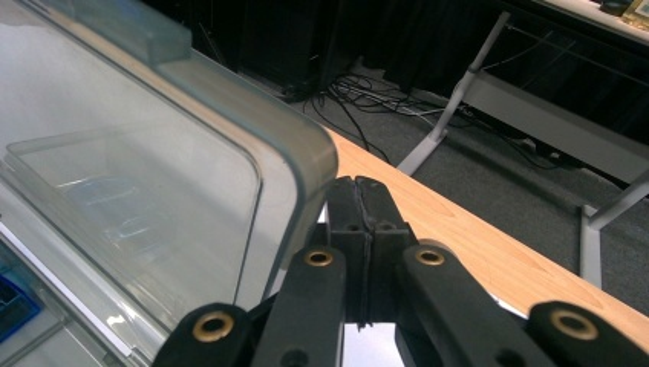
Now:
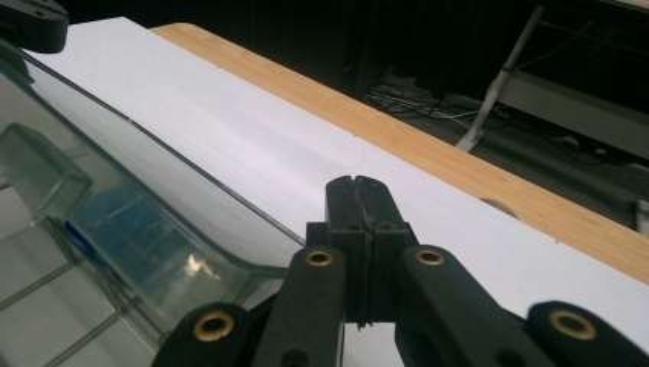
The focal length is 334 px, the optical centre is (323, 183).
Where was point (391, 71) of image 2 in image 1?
[360, 61]
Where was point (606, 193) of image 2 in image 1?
[557, 197]
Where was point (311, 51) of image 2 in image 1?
[276, 36]
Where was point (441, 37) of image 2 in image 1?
[412, 31]
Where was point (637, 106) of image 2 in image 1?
[589, 114]
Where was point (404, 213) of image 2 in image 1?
hidden
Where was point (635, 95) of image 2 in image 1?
[589, 104]
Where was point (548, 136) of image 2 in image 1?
[508, 138]
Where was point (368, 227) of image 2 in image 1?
on the gripper
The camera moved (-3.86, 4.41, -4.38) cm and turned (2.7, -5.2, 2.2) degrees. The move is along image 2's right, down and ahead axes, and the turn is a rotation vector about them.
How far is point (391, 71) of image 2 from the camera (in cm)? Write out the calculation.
Same point in image 1: (360, 61)
Lens distortion: small
Corrected for the turn = (360, 61) rotated by (-2.7, 5.2, -2.2) degrees = (386, 75)
Shift in x = 386 − 391 = -5 px, too small to triangulate
Estimated depth ≈ 202.6 cm
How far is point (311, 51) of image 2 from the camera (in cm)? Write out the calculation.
Same point in image 1: (276, 36)
Lens distortion: small
Corrected for the turn = (276, 36) rotated by (-2.7, 5.2, -2.2) degrees = (302, 57)
Shift in x = 302 − 311 = -9 px, too small to triangulate
Estimated depth ≈ 145.6 cm
